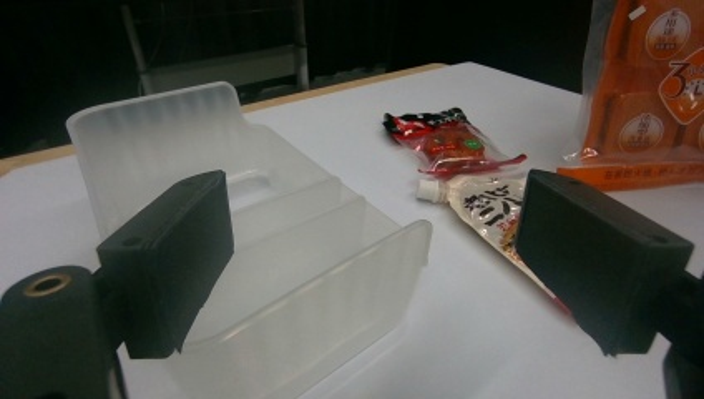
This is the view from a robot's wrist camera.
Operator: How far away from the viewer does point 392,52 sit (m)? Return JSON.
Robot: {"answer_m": 1.634}
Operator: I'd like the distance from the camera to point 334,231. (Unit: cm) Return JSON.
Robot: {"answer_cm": 22.7}
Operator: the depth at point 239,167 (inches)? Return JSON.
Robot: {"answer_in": 13.7}
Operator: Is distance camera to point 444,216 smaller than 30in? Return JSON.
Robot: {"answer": true}
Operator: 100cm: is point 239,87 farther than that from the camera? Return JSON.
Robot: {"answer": true}
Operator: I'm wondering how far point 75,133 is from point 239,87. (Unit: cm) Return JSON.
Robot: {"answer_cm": 172.1}
